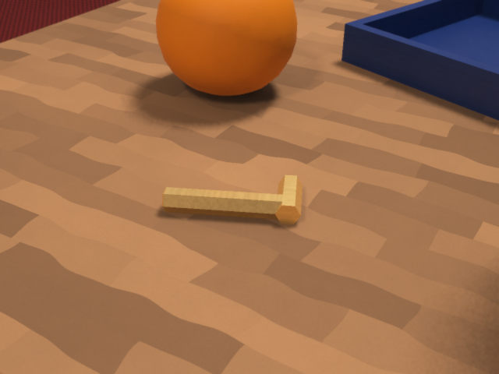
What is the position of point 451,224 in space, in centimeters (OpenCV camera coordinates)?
(6.9, 1.3, 21.4)

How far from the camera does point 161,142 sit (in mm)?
261

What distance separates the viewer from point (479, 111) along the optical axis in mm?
288

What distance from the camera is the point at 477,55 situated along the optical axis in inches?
13.53

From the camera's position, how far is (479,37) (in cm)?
36.9

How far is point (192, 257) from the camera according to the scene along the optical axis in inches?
7.78

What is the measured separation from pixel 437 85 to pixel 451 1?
0.346ft

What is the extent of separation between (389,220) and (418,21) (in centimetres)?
19.1

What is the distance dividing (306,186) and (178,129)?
6.9 cm

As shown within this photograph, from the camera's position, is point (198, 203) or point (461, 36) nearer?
point (198, 203)

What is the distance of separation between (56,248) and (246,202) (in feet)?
0.210

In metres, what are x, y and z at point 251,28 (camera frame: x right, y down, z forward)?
(0.001, -0.067, 0.264)

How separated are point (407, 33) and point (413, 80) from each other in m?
0.064

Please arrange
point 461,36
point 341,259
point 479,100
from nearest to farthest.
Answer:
1. point 341,259
2. point 479,100
3. point 461,36

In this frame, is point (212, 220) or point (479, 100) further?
point (479, 100)

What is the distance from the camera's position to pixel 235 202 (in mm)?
213

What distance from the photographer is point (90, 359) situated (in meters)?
0.162

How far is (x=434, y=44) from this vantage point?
35.9 centimetres

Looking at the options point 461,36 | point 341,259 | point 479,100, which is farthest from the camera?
point 461,36

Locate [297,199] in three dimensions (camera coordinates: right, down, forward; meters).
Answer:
(0.017, 0.004, 0.215)

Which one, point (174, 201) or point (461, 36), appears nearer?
point (174, 201)

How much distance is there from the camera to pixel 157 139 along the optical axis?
26.4 cm

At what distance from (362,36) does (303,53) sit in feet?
0.127
